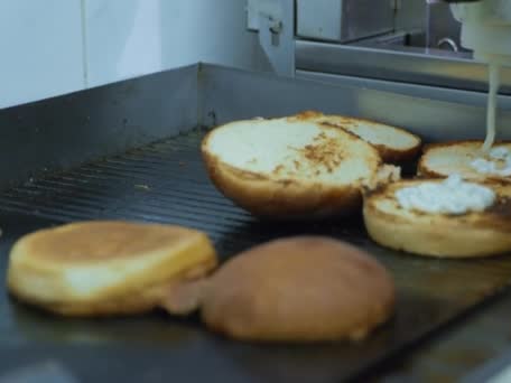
**Question:** camera to the golden toasted bun seen at column 105, row 265 longer than camera to the spot at pixel column 26, row 90?
**Answer:** no

**Question:** From the camera, how far is the spot at pixel column 200, row 30 in millimeters? Digits only.
**Answer:** 1413

**Question:** What is the distance between the camera and the sauce drip in millimeters? Digits only.
**Answer:** 1114

**Question:** What's the camera depth reading for the spot at pixel column 20, row 114 in millimeters? Digits only.
**Answer:** 1113

**Question:** How far from the golden toasted bun seen at column 105, row 265 is the sauce drip seen at column 491, row 105 in millimeters? Digits only.
**Answer:** 341

**Question:** How far from the camera would you say the spot at pixel column 231, row 237 is in millimeters? Digits only.
**Answer:** 999

**Question:** Calculate the distance from the spot at pixel column 20, row 114 to the spot at pixel column 26, row 90. In millimeters, please. Digits only.
**Answer:** 99

